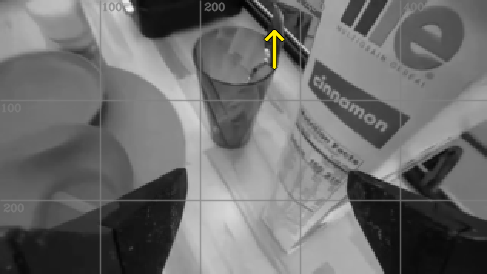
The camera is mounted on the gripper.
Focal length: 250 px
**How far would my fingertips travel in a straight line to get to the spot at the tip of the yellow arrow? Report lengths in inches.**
About 7.1 inches

